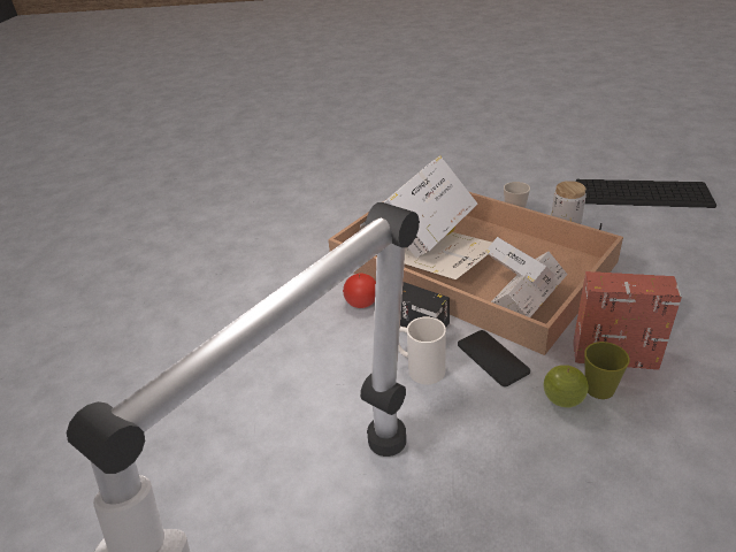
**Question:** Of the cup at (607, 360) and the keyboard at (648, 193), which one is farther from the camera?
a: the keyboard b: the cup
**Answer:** a

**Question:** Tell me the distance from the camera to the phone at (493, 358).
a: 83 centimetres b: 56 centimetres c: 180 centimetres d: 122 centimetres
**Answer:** d

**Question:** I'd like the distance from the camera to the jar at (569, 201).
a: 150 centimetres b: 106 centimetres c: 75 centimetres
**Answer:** a

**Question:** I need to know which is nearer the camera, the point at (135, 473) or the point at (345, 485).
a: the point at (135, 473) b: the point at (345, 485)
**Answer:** a

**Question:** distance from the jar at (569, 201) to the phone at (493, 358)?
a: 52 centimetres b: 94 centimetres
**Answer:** a

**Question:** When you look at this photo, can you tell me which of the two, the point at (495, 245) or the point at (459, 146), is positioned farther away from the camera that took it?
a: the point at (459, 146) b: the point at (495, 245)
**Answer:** a

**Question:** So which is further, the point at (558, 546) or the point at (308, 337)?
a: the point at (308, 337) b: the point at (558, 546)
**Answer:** a

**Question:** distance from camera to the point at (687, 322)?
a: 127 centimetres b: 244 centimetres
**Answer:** a

